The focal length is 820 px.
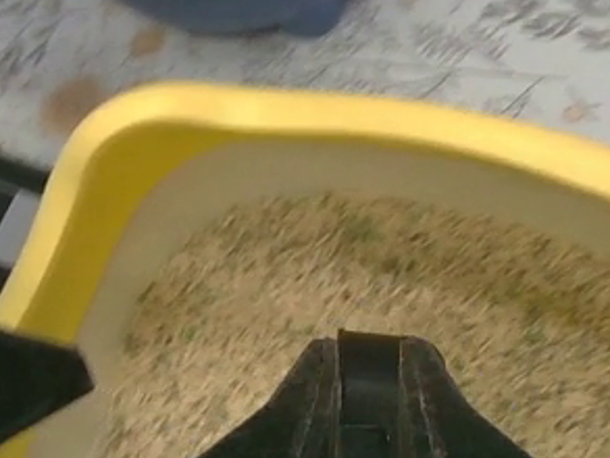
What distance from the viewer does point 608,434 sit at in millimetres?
300

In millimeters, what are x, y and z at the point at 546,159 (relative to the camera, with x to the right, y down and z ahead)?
(67, -19, 221)

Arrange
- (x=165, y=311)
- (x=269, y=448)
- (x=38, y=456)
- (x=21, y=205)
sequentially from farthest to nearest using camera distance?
(x=21, y=205)
(x=165, y=311)
(x=38, y=456)
(x=269, y=448)

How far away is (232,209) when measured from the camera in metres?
0.363

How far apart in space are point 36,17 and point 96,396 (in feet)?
0.823

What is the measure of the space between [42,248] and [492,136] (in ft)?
0.459

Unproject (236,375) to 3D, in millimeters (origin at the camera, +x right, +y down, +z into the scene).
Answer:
(-28, 62, 347)

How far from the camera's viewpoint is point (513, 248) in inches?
12.91

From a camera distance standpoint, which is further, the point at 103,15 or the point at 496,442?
the point at 103,15

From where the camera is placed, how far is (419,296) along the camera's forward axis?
335 mm

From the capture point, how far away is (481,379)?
1.047ft

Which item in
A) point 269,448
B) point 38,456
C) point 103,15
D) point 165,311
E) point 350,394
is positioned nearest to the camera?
point 269,448

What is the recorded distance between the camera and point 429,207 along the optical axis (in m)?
0.338

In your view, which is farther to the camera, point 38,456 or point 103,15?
point 103,15

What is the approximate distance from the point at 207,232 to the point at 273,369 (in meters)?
0.067

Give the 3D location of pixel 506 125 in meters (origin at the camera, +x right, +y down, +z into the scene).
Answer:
(0.057, -0.029, 0.228)

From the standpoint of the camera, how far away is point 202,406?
345 millimetres

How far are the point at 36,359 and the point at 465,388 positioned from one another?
0.172 m

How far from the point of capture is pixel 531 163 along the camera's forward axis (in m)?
0.222

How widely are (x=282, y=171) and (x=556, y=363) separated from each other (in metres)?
0.138

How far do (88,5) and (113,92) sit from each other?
0.063 meters

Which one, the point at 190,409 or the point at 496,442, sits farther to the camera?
the point at 190,409

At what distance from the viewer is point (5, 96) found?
0.475m
